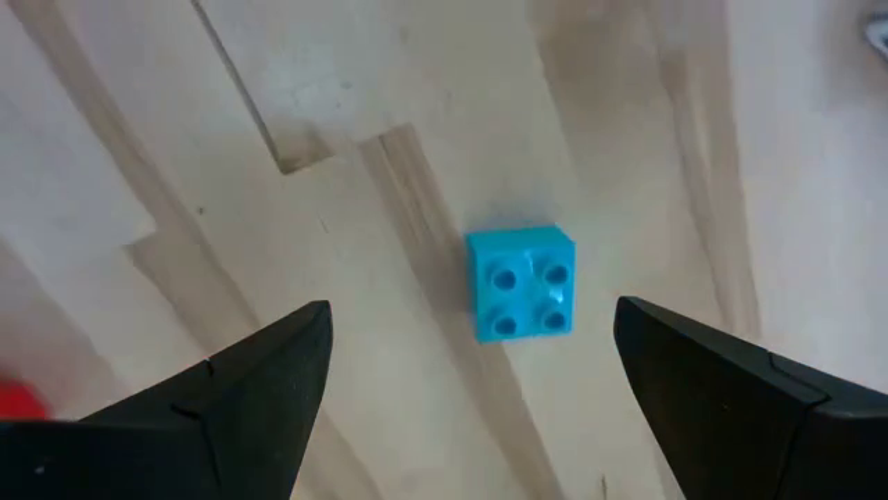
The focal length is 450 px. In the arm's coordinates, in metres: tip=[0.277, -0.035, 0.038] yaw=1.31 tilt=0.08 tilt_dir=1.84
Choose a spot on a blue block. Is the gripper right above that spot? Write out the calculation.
Blue block: at (522, 259)
Going straight down, the gripper lands at: (467, 269)
Offset right in the picture ≈ 0.016 m
Offset up in the picture ≈ 0.004 m
Picture right, in the arm's axes = (cos(yaw), sin(yaw)) = (cos(1.31), sin(1.31)) = (0.258, 0.966)
Picture up, in the arm's axes = (-sin(yaw), cos(yaw)) = (-0.966, 0.258)
Move = offset right × picture right + offset up × picture up = 0.016 × (0.258, 0.966) + 0.004 × (-0.966, 0.258) = (0.000, 0.016) m
Target = tip + move = (0.277, -0.035) + (0.000, 0.016) = (0.277, -0.019) m
Distance to move = √(0.000² + 0.016²) = 0.016 m
Lined up (within 0.02 m)? 0.016 < 0.02, so yes
